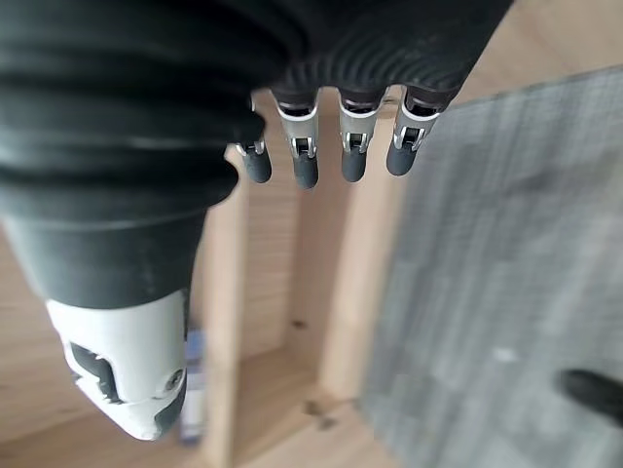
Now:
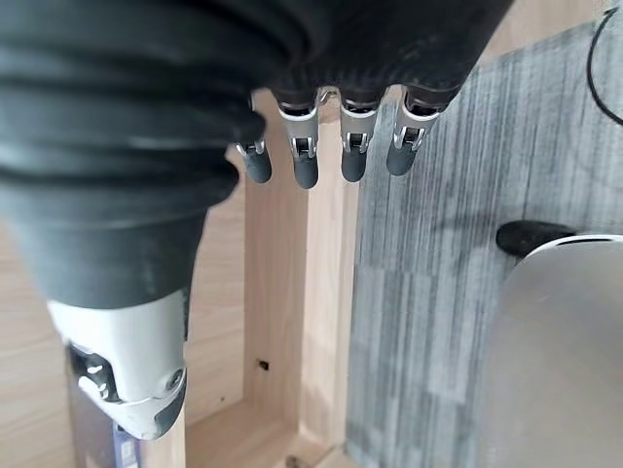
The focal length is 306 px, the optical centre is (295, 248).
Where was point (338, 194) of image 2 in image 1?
[379, 192]
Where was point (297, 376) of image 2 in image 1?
[324, 339]
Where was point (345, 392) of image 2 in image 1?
[363, 359]
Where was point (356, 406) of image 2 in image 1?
[371, 372]
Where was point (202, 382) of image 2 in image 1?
[249, 330]
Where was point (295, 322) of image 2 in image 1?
[328, 295]
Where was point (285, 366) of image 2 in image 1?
[317, 328]
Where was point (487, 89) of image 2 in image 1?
[540, 110]
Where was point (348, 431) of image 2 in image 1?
[362, 390]
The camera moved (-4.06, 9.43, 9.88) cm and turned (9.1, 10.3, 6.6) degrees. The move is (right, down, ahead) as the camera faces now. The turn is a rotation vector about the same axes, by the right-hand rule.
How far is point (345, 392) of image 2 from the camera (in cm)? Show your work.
Match in image 1: (363, 359)
Lens distortion: small
Corrected for the turn = (363, 359) rotated by (-9.1, -10.3, -6.6) degrees = (325, 408)
Shift in x = 325 − 345 = -20 px
Pixels from centre = 325 − 295 = 30 px
Depth = (focal length × move right − pixels from centre × move ahead) ÷ shift = (306 × (-4.06) − 30 × 9.88) ÷ (-20) = (-1242.36 − 296.4) ÷ (-20) = -1538.76 ÷ (-20) = 76.9 cm
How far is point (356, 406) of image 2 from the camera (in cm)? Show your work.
Match in image 1: (371, 372)
Lens distortion: small
Corrected for the turn = (371, 372) rotated by (-9.1, -10.3, -6.6) degrees = (335, 420)
Shift in x = 335 − 356 = -21 px
Pixels from centre = 335 − 295 = 40 px
Depth = (focal length × move right − pixels from centre × move ahead) ÷ shift = (306 × (-4.06) − 40 × 9.88) ÷ (-21) = (-1242.36 − 395.2) ÷ (-21) = -1637.56 ÷ (-21) = 78.0 cm
